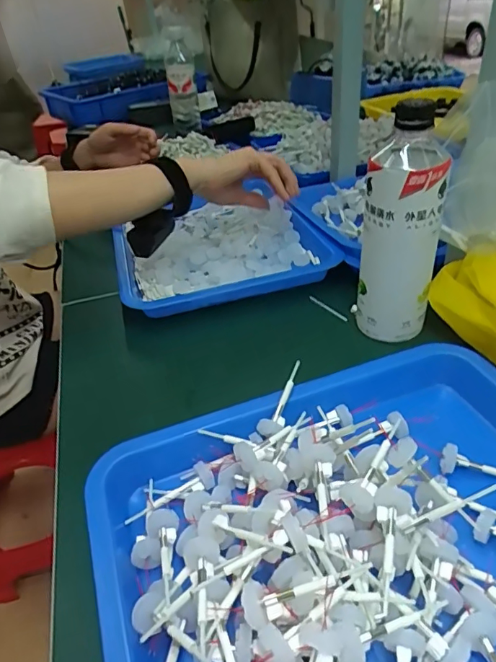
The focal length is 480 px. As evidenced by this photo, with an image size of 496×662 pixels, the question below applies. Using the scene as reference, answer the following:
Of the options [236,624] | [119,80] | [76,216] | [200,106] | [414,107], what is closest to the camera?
[236,624]

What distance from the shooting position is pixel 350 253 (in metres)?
0.570

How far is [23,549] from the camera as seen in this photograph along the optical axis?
3.301ft

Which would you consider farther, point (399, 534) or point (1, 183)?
point (1, 183)

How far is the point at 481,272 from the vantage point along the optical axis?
1.413 ft

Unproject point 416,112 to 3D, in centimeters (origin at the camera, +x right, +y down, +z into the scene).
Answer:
(13.4, -17.3, 38.3)

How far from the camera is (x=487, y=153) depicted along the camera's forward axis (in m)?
0.406

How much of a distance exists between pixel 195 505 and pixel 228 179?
1.217 feet

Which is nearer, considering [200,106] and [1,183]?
[1,183]

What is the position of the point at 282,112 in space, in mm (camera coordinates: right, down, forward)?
(77, -483, 1064)

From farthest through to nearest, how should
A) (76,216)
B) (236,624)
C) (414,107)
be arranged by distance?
(76,216), (414,107), (236,624)

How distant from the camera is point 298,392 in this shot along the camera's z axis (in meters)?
0.393

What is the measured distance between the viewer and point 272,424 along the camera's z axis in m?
0.364

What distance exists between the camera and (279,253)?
614mm

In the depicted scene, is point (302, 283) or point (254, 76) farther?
point (254, 76)

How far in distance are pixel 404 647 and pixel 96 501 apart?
0.209 m

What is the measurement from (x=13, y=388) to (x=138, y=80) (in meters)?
1.080

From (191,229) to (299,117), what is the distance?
22.71 inches

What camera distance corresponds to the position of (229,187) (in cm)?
57.7

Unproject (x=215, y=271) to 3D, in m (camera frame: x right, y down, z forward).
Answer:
(-0.039, -0.073, 0.592)

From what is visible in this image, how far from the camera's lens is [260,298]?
571 millimetres

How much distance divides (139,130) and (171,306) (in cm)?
39.1

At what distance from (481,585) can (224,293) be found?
36.1 centimetres
